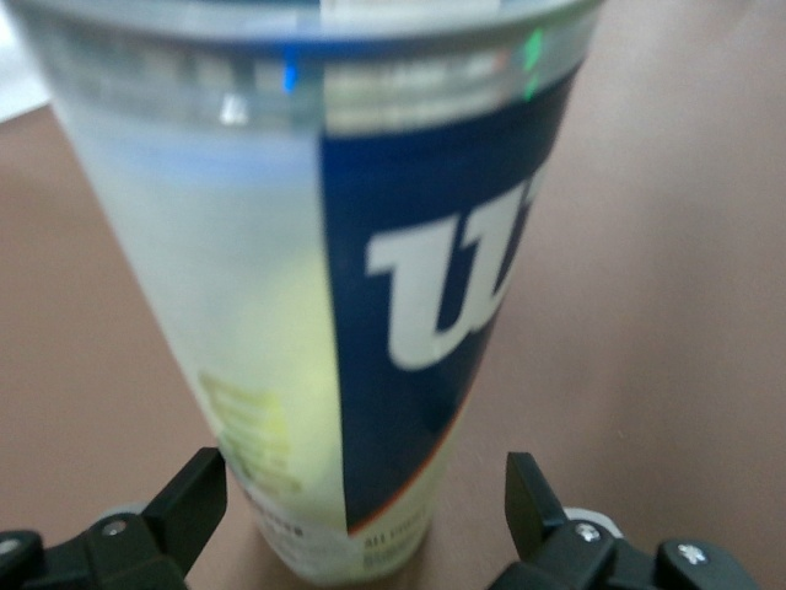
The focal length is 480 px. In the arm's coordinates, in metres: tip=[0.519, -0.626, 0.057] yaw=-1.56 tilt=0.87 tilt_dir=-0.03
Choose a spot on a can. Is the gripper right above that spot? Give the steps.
Can: at (356, 309)
Going straight down, the gripper lands at: (366, 480)
Gap right in the image ~ 0.000 m
Gap up in the image ~ -0.012 m (as if seen from straight overhead; perspective puts the point's pixel above the landing spot)
Image right, in the arm's axes = (cos(yaw), sin(yaw)) = (cos(-1.56), sin(-1.56)) = (0.011, -1.000)
Image up, in the arm's axes = (-sin(yaw), cos(yaw)) = (1.000, 0.011)
Move = gap right * image right + gap up * image up = 0.000 * (0.011, -1.000) + (-0.012) * (1.000, 0.011) = (-0.012, 0.000) m
Goal = tip + move = (0.519, -0.626) + (-0.012, 0.000) = (0.507, -0.626) m
Distance to move = sqrt((-0.012)**2 + 0.000**2) = 0.012 m
Lined up (within 0.02 m)? 0.012 < 0.02, so yes
